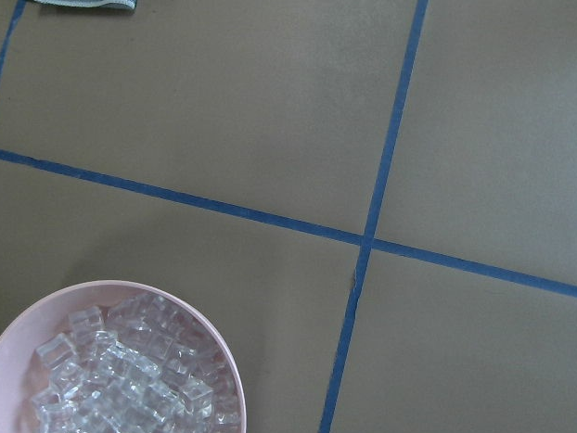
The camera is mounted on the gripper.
Operator: How far does the camera sit from the spot at pixel (196, 418)? Answer in centimetres.
Robot: 34.2
Operator: I'd like the distance from the camera to the spot at pixel (407, 329). Answer in centimetres.
Robot: 40.1
Operator: Depth of the spot at pixel (392, 271) from the viewer? Answer in centimetres.
Robot: 40.6
Operator: Looking at this photo, what's the depth of the spot at pixel (97, 132)? Answer in centimetres.
Robot: 42.8
Operator: What's the range from the camera to the spot at pixel (479, 296)? Answer in centimetres.
Robot: 40.2
Operator: Please estimate how far the spot at pixel (324, 410) lies from the spot at pixel (446, 252). Answer in centimetres.
Robot: 18.6
Operator: I'm checking: the spot at pixel (324, 410) further than 17 cm from the camera? Write 1 for yes and 0 for no.
Robot: 1
